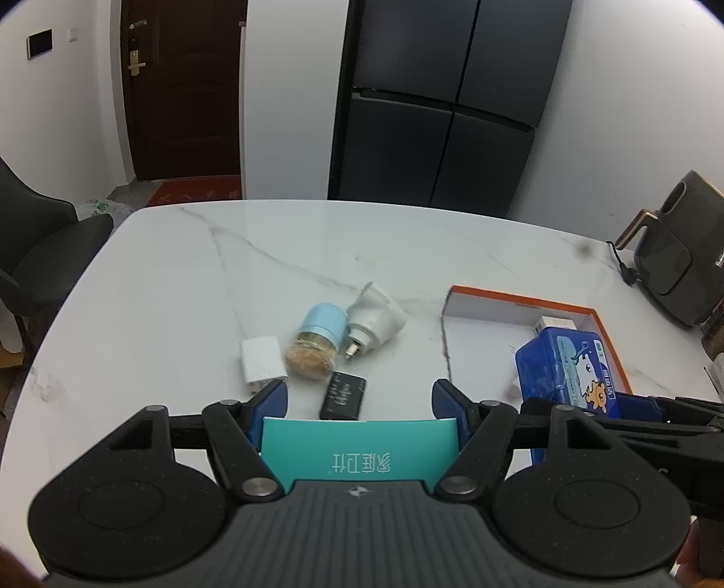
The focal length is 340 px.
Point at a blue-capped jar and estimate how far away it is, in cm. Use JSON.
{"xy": [315, 342], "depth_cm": 31.8}
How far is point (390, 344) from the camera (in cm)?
38.3
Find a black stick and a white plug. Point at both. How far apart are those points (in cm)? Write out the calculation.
Black stick: pixel (343, 396), depth ~ 30.5 cm
White plug: pixel (263, 364), depth ~ 31.1 cm
Gap across the image ~ 8.2 cm
Depth gap = 31.1 - 30.5 = 0.6 cm
Total distance = sqrt(gap across the image**2 + depth gap**2) = sqrt(8.2**2 + 0.6**2) = 8.2 cm
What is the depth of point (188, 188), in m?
1.95
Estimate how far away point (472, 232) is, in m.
0.59
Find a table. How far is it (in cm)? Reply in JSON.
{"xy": [181, 271], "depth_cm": 42.1}
